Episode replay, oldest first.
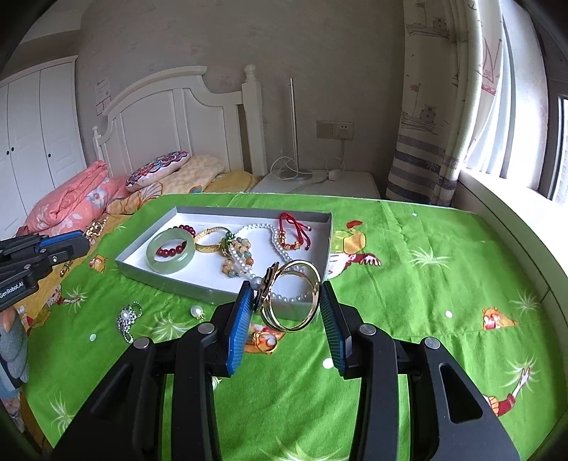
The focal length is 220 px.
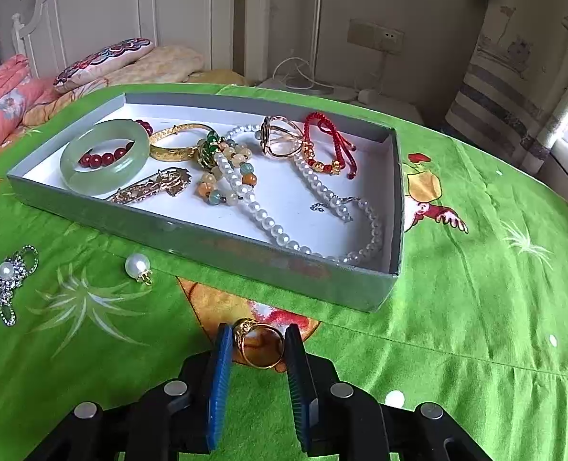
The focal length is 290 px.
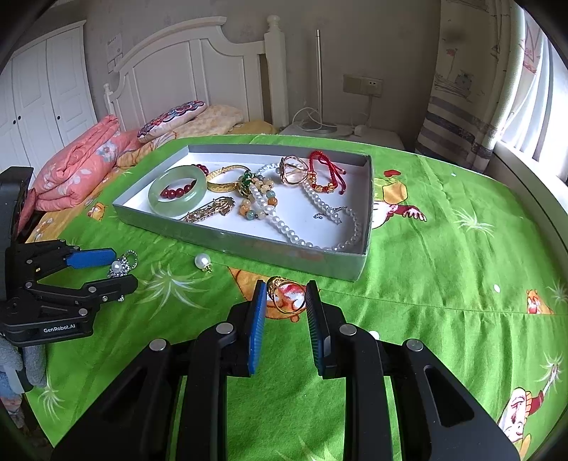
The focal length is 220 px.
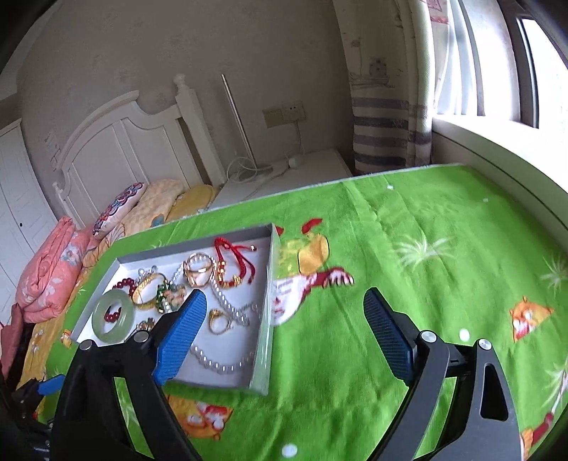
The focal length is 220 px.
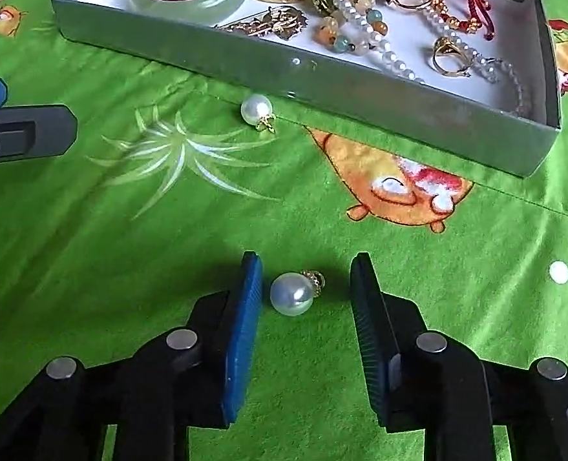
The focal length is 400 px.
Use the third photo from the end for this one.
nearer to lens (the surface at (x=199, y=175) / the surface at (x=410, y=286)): surface at (x=410, y=286)
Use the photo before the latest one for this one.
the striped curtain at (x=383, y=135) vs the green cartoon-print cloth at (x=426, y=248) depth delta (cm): 37.2
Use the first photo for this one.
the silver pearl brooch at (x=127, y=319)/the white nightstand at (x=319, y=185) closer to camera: silver pearl brooch
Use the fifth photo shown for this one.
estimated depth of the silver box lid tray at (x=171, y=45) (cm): 17.7
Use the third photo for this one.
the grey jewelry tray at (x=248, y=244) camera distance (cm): 16.3
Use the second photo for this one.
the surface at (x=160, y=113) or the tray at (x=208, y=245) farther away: surface at (x=160, y=113)
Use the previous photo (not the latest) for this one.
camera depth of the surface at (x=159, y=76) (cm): 69.8
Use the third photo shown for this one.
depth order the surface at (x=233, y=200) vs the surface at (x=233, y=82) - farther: surface at (x=233, y=82)
